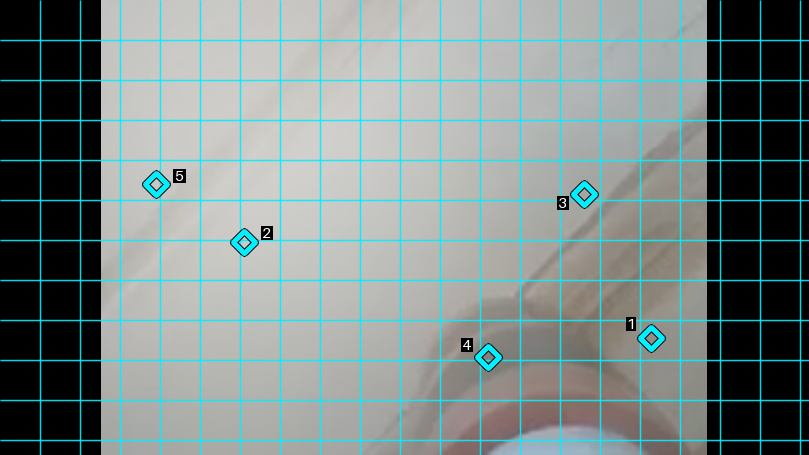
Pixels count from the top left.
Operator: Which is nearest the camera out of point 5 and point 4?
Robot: Point 4
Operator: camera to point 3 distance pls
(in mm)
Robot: 174 millimetres
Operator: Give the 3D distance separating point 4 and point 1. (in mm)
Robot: 53 millimetres
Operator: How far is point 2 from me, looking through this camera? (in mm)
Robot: 177 millimetres
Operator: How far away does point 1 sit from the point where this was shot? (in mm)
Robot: 175 millimetres
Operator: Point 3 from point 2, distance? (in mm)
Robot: 61 millimetres
